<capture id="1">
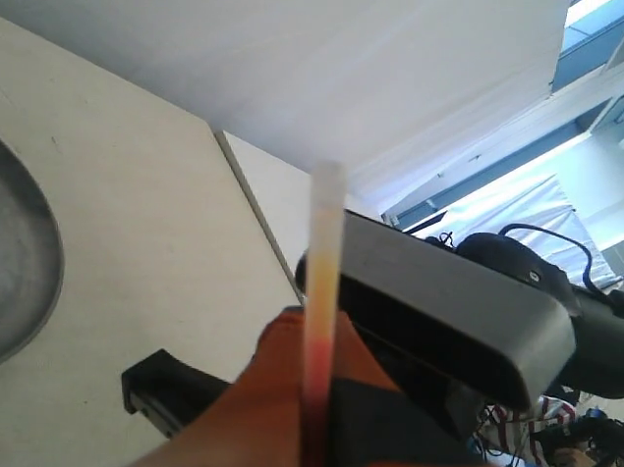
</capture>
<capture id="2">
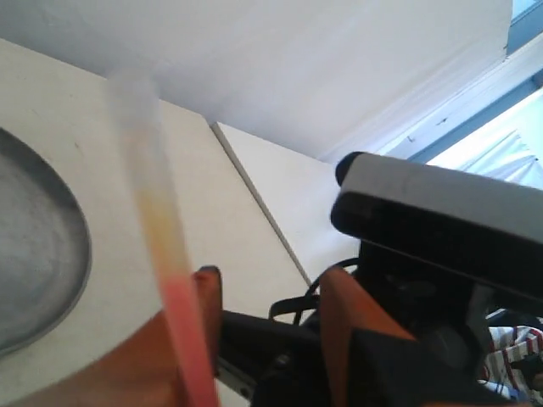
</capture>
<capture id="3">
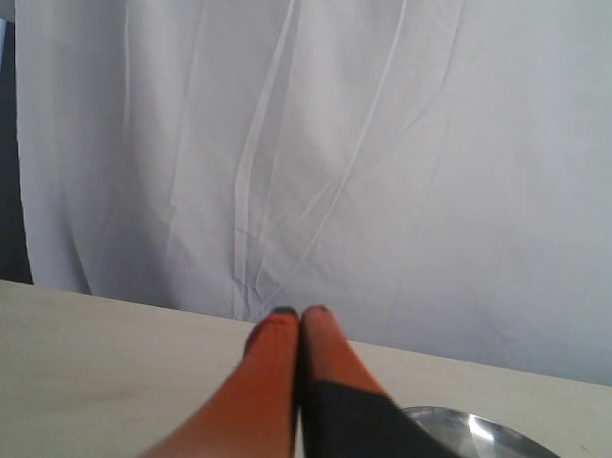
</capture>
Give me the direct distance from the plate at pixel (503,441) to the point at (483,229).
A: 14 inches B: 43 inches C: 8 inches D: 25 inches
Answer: A
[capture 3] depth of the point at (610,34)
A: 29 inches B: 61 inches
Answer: A
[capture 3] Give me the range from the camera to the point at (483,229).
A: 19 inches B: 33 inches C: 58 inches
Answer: B
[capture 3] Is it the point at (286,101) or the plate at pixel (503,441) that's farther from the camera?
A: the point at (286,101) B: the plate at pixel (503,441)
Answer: A
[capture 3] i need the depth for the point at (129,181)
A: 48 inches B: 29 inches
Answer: B
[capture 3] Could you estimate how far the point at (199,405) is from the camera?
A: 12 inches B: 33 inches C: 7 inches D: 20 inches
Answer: D
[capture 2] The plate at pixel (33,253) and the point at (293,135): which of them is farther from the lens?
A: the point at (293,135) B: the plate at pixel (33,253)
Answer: A
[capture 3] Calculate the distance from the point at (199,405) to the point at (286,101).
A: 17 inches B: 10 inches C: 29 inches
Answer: A
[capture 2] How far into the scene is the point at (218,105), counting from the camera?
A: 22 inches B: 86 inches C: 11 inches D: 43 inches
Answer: D
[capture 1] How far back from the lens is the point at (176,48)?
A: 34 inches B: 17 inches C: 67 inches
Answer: A
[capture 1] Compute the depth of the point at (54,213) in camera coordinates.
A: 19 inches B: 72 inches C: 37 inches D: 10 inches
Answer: A
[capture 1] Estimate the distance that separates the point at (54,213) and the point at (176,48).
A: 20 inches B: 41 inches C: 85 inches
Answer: A
